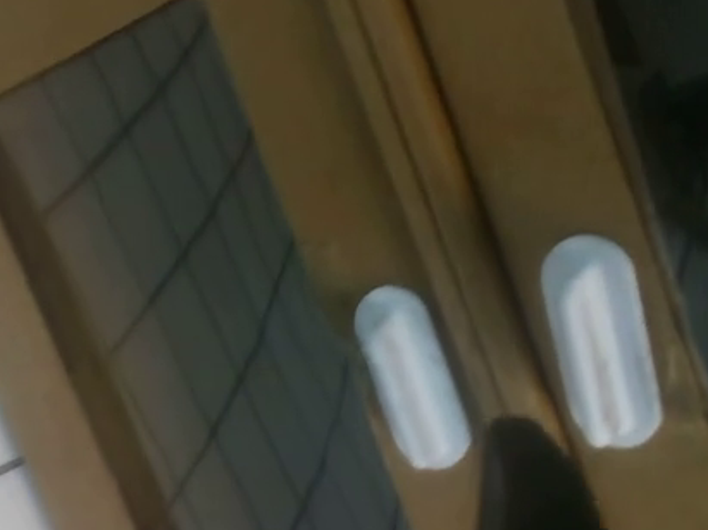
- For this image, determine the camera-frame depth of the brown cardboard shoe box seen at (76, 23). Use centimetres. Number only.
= 22.0
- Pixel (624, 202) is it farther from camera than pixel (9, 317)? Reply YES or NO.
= NO
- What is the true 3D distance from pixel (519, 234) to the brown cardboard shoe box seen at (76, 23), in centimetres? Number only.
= 10.5
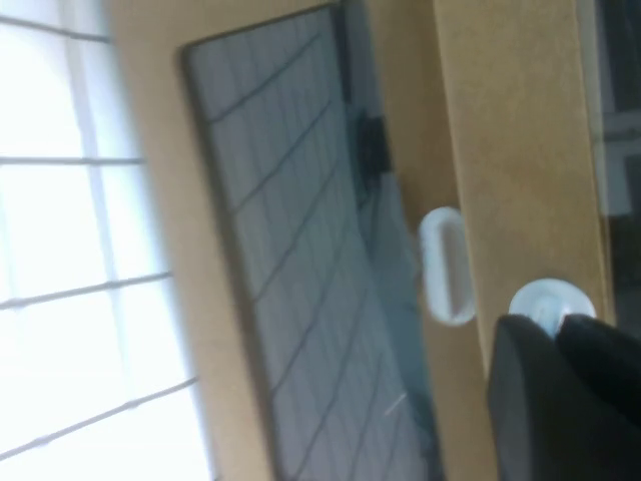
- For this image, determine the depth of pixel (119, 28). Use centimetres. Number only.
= 23.8
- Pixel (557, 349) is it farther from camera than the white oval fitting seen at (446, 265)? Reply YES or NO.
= NO
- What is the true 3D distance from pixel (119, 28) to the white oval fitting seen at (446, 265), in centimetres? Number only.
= 15.5
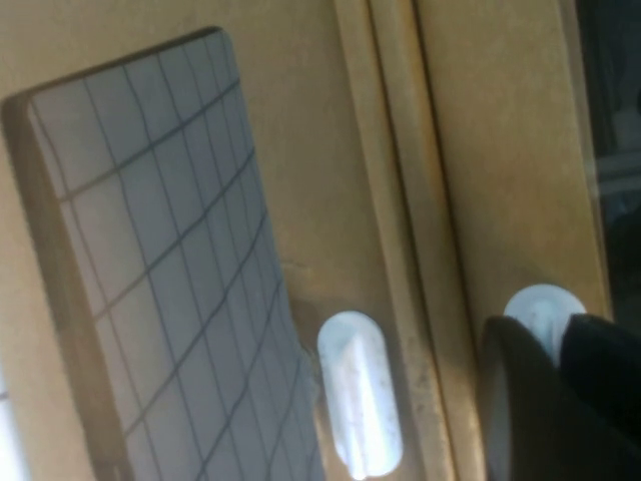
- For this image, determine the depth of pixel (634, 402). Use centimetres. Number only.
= 8.5
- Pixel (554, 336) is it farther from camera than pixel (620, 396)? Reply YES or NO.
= YES
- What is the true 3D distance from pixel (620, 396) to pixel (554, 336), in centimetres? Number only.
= 2.2
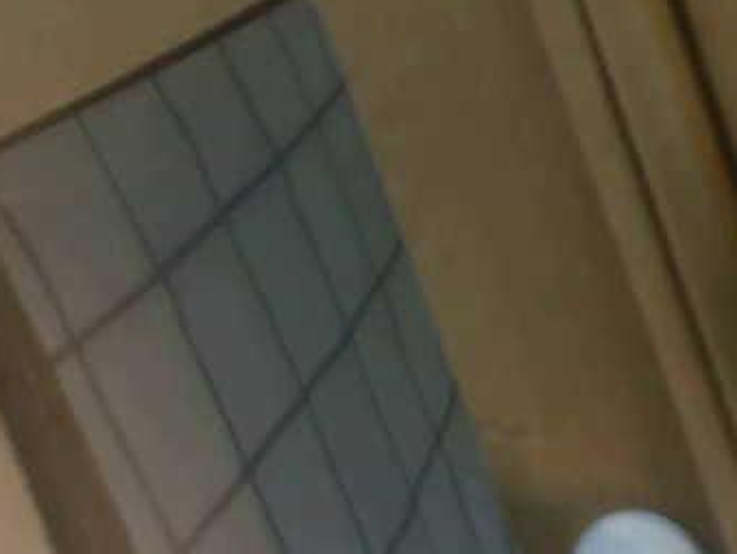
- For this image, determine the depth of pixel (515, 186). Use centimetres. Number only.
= 15.0
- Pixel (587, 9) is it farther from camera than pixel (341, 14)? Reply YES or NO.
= NO
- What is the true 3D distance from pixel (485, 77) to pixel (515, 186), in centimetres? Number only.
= 1.3
